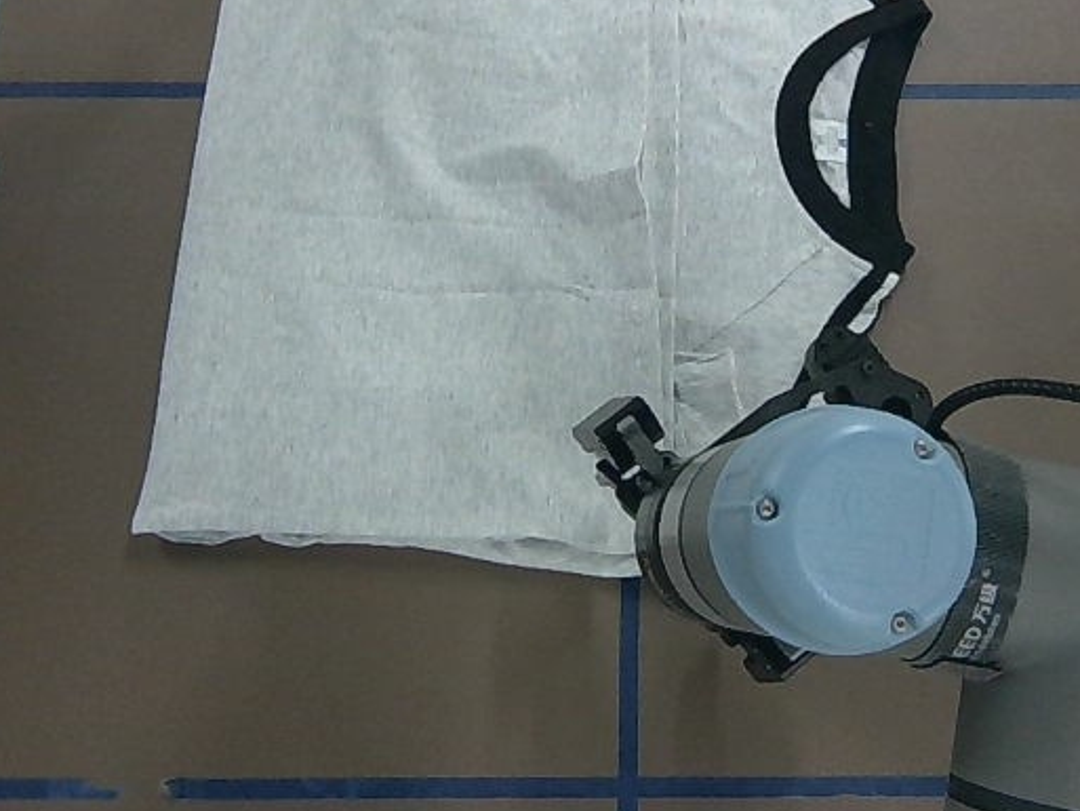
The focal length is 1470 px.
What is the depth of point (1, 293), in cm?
84.9
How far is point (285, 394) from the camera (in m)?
0.82
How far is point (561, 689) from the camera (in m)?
0.78
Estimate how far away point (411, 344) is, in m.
0.83
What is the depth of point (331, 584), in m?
0.79
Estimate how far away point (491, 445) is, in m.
0.80
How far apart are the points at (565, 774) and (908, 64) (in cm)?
45.7
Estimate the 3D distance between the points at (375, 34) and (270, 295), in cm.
17.5
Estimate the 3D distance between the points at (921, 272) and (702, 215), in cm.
13.2
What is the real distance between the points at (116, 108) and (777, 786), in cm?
55.0
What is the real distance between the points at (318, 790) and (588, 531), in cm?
18.9
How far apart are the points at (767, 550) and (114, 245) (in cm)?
55.0
